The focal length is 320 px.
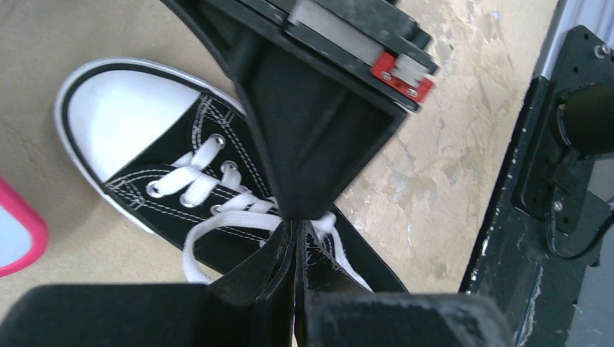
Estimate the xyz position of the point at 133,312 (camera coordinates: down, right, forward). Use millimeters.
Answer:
(13, -17, 31)

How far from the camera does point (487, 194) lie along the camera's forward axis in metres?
0.28

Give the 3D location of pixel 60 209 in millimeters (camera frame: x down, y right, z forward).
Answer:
(20, -141, 186)

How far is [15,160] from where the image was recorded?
0.598 ft

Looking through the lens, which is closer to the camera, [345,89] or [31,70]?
[345,89]

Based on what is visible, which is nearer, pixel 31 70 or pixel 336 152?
pixel 336 152

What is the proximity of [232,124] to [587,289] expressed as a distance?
34.5cm

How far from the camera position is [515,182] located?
282 millimetres

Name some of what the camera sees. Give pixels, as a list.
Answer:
- white lace (216, 224)

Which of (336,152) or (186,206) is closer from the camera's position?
(336,152)

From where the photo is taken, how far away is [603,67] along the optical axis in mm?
316

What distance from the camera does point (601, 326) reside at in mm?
289

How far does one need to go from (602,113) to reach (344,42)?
27.8 centimetres

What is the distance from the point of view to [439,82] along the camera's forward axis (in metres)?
0.27

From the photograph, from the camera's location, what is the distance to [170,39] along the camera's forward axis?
0.694ft

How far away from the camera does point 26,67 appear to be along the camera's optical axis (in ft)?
0.62

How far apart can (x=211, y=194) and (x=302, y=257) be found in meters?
0.09

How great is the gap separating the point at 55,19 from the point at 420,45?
215 millimetres
